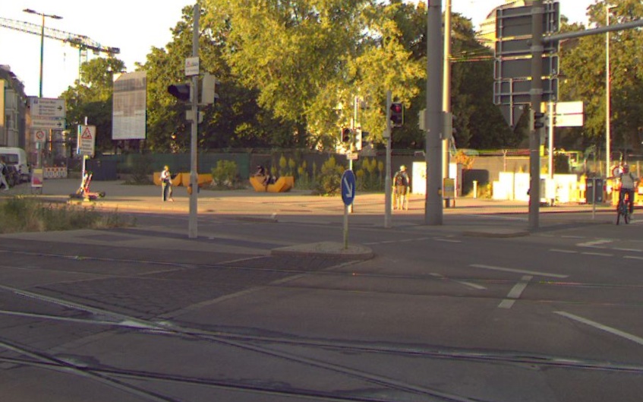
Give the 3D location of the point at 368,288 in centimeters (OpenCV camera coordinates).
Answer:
(55, 102, 951)

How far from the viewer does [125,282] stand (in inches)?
356

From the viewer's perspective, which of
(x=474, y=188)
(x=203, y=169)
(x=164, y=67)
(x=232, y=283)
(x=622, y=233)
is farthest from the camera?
(x=164, y=67)

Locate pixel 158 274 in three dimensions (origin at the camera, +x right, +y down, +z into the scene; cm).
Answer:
(-219, 95, 986)

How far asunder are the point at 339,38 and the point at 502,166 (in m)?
30.4

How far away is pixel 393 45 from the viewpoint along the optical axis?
6117 centimetres

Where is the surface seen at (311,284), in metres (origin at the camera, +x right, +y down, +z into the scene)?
(-0.15, 1.00, 9.52)

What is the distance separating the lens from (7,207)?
55.5 ft

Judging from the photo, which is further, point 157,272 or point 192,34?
point 192,34

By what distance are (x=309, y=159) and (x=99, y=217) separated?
117 feet

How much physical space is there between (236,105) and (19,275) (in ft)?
224

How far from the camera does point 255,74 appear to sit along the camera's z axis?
65.6 meters

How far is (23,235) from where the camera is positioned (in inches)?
533

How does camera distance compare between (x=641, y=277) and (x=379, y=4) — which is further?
(x=379, y=4)

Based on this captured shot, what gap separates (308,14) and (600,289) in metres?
60.1

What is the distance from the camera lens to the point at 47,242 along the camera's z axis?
12.7 meters

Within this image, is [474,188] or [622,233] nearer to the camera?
[622,233]

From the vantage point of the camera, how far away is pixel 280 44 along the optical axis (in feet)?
212

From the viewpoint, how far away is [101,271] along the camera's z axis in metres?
9.92

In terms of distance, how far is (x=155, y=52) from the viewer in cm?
7359

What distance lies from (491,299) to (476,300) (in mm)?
234

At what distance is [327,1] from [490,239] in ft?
184

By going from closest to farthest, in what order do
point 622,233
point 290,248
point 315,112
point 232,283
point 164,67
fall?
point 232,283 → point 290,248 → point 622,233 → point 315,112 → point 164,67
